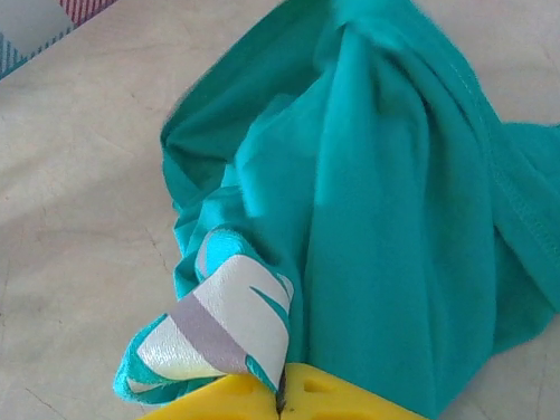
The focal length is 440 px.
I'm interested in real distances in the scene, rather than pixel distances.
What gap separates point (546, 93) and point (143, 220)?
0.972 ft

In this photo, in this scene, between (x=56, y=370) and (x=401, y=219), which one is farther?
(x=56, y=370)

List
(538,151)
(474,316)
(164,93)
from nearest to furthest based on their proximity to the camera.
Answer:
1. (474,316)
2. (538,151)
3. (164,93)

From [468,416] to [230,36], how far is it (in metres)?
0.401

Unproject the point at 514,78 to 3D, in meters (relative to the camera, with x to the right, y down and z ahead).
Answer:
(0.163, -0.091, 0.307)

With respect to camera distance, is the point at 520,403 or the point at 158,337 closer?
the point at 158,337

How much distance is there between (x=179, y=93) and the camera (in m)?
0.425

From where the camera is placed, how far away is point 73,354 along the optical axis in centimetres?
28.3

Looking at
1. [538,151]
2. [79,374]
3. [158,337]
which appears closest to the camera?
[158,337]

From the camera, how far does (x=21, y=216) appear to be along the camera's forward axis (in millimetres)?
388

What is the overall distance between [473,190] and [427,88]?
4.5 cm

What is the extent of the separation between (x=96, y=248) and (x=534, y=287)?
29.1cm

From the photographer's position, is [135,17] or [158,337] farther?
[135,17]

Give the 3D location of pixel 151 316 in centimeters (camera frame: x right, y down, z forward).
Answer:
(-8.4, 7.0, 28.2)

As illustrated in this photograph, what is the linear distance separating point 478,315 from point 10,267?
1.144 ft

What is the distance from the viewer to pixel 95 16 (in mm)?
598

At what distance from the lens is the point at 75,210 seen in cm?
37.0

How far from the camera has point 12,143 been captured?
0.470 metres

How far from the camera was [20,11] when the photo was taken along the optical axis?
0.595 m

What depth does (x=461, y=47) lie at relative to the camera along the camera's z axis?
341mm

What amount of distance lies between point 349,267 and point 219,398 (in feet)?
0.225

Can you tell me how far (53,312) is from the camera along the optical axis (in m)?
0.310

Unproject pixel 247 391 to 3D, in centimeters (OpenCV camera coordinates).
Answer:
(-0.6, 3.2, 7.7)
